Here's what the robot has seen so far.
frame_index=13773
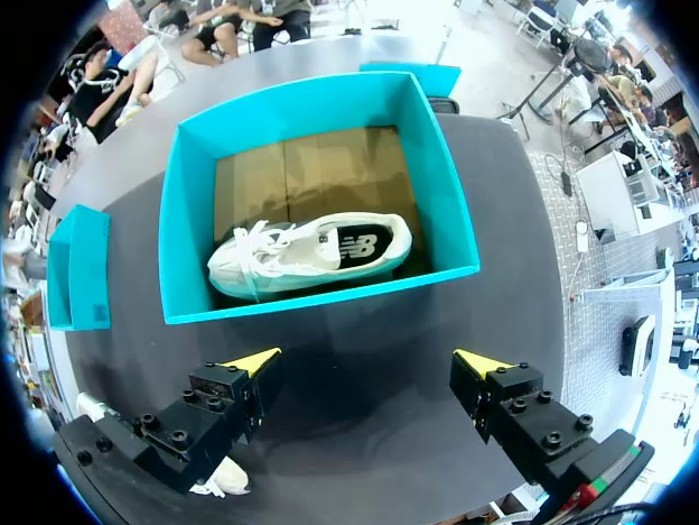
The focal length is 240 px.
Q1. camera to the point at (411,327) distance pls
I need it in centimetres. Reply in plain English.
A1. 35 cm, roughly.

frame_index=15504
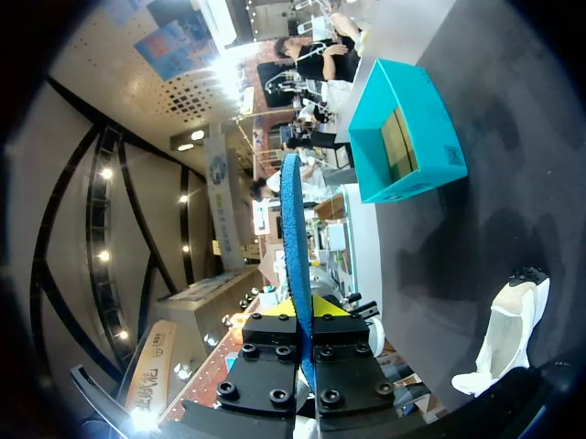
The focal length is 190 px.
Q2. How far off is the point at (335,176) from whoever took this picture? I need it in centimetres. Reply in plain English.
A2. Close to 184 cm.

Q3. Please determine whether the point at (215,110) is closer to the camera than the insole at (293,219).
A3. no

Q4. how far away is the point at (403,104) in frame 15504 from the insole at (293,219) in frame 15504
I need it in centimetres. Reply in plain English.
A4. My estimate is 36 cm.

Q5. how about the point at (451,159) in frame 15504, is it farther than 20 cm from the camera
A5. yes

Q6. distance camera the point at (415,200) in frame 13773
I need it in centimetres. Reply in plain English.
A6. Close to 37 cm.

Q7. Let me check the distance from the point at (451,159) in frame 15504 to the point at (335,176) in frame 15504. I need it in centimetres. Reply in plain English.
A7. They're about 160 cm apart.

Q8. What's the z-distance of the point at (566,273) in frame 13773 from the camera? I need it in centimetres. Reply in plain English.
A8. Roughly 110 cm from the viewpoint.

